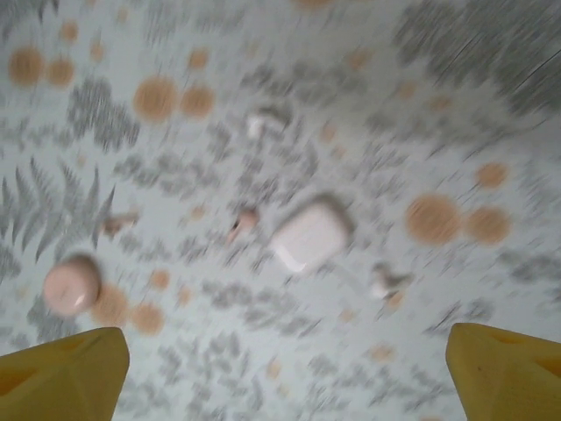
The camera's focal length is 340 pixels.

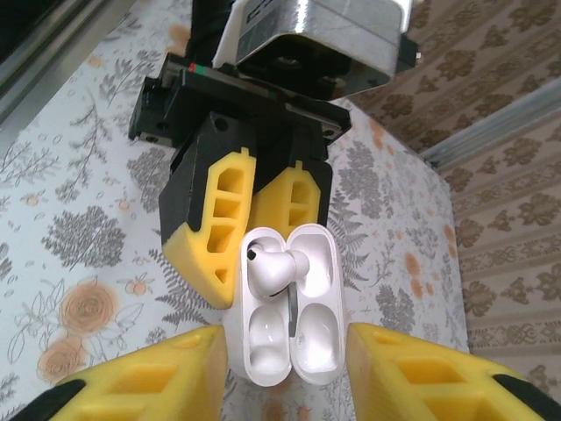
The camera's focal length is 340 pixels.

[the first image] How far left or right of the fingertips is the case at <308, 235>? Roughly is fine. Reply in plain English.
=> Laterally, the case at <308, 235> lies away from the gripper tips by 2 centimeters right.
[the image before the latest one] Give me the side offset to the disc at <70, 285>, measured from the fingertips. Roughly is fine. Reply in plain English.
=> Compared with the fingertips, the disc at <70, 285> sits off to the side by 19 centimeters left.
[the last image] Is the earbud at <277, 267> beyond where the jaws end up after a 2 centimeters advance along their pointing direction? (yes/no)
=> yes
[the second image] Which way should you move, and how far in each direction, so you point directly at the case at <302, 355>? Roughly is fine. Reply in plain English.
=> Centering the claw on the case at <302, 355> means moving it 1 centimeter right and 3 centimeters down.
